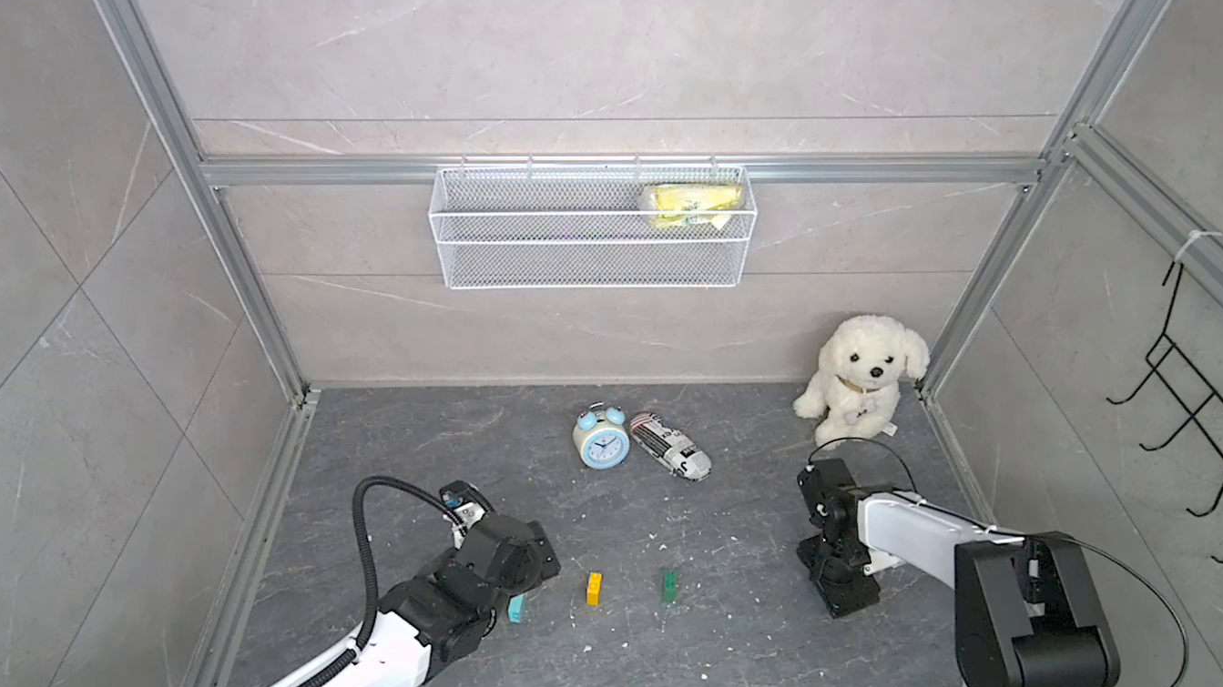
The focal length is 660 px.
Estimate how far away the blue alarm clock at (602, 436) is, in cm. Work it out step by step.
Physical size ≈ 11.3 cm
Edge pixels: (602, 402), (602, 469)
Apparent size = 469 - 402 = 67 px
Depth = focal length · physical size / apparent size = 660 · 11.3 / 67 = 111.3 cm
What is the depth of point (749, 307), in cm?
113.9
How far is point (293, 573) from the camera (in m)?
0.989
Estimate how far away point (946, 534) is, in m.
0.583
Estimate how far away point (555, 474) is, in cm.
110.3
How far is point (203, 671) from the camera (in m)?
0.945
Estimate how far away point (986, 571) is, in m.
0.513
